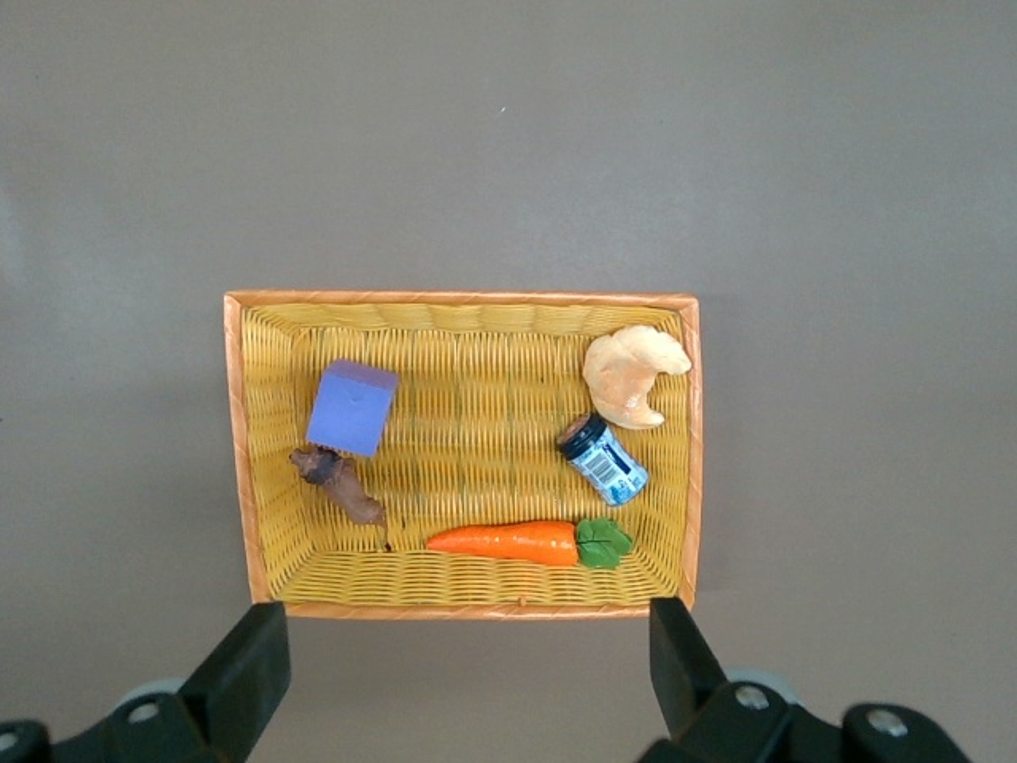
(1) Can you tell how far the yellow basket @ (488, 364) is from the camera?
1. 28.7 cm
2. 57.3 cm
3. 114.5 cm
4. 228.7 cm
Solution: 2. 57.3 cm
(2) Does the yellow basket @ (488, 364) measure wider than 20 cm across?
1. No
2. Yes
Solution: 2. Yes
